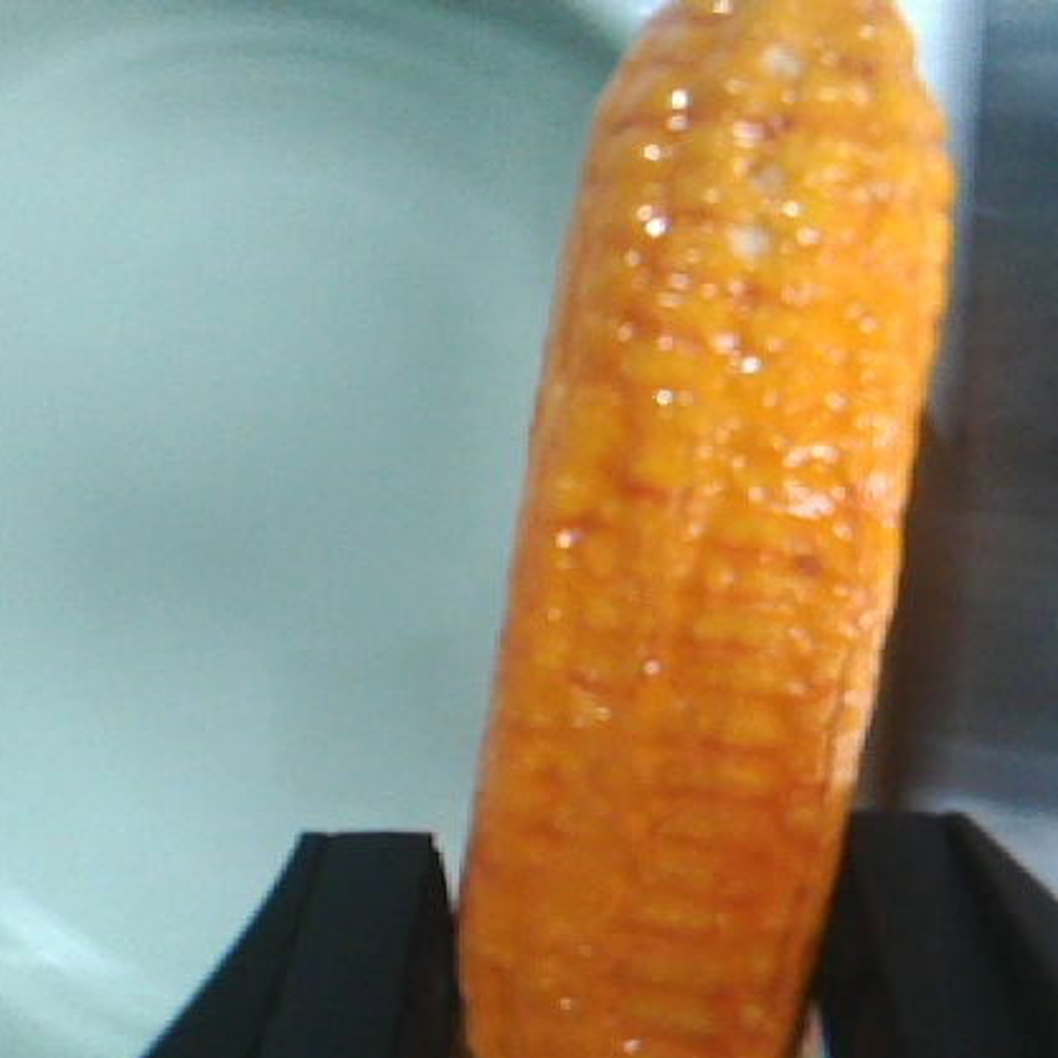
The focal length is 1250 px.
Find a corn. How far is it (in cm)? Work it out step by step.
Position in the image: (744, 331)
Opposite edges: (510, 576), (880, 637)
Apparent size = sqrt((880 - 510)**2 + (637 - 576)**2) = 375 px
Actual size ~ 3.1 cm
Distance = focal length * actual size / apparent size = 1250 * 3.1 / 375 = 10.3 cm
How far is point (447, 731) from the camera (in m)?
0.195
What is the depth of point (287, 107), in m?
0.197
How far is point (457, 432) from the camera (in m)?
0.195
